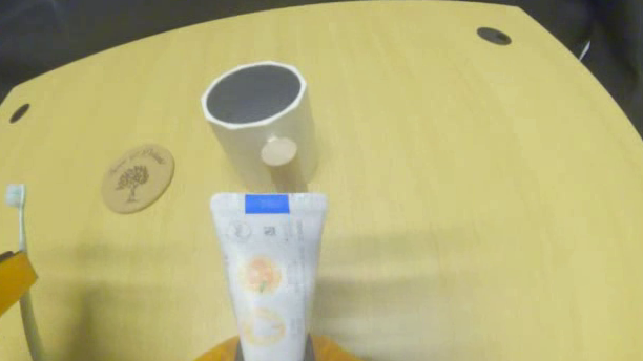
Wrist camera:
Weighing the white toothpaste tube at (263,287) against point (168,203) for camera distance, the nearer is the white toothpaste tube at (263,287).
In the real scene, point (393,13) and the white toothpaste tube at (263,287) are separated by 0.538 m, point to point.
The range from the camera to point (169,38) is 0.520 m.
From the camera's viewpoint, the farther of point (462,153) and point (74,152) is point (74,152).
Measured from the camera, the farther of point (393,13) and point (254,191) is point (393,13).
